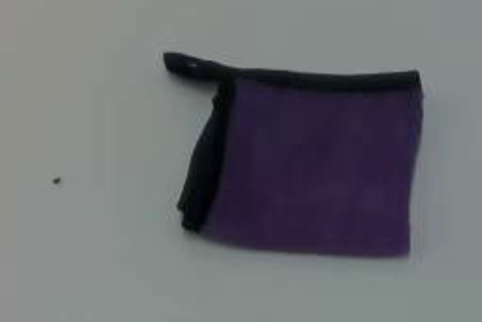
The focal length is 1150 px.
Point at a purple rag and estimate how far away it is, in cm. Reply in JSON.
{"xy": [312, 169], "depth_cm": 58.1}
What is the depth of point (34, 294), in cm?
54.5
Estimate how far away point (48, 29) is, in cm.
63.1
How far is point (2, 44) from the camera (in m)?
0.625
